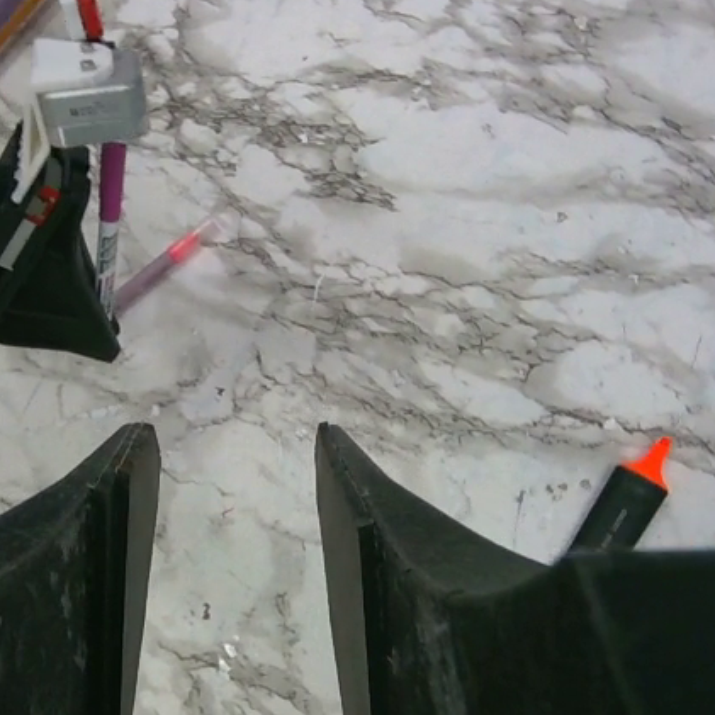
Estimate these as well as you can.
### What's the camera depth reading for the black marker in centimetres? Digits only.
34.7

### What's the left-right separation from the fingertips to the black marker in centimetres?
20.1 to the right

